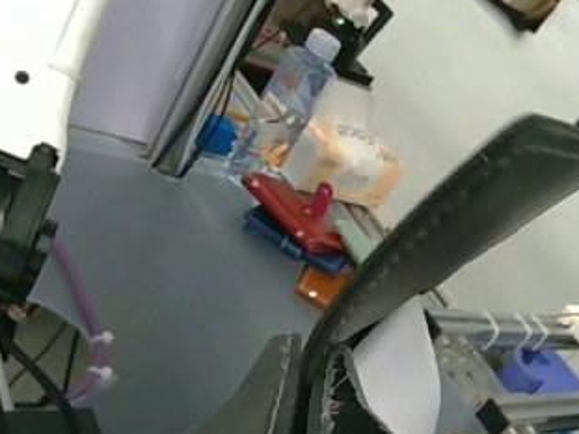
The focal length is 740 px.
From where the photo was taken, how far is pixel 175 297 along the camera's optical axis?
23.28 inches

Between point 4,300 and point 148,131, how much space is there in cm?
40.8

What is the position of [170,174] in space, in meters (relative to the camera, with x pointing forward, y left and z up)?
(0.751, 0.119, 0.042)

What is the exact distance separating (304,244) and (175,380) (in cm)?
23.7

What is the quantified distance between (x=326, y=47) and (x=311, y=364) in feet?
2.133

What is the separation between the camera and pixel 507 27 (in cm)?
262.6

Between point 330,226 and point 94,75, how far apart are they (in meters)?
0.273

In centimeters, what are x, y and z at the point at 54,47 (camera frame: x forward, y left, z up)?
(36.7, 11.3, 8.1)

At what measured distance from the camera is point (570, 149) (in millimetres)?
120

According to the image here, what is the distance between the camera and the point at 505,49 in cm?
261.8

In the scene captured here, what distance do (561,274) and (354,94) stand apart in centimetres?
165.9

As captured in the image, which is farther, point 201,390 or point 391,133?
point 391,133

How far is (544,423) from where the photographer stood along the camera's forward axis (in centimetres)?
69.0

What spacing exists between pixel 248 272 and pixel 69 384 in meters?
0.238

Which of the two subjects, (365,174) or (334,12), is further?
(334,12)

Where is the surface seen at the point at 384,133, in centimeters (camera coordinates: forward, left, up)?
(296.7, -38.5, 33.4)

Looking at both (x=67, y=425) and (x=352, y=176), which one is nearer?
(x=67, y=425)

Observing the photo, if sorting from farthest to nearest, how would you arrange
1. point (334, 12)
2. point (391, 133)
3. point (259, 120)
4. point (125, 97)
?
1. point (391, 133)
2. point (334, 12)
3. point (259, 120)
4. point (125, 97)

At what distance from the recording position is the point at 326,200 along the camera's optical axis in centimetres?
78.5

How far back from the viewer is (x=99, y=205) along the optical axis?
643 mm

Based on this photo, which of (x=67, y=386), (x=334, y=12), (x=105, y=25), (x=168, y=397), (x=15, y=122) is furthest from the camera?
(x=334, y=12)

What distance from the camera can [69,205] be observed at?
624mm

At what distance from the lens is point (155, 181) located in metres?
0.726
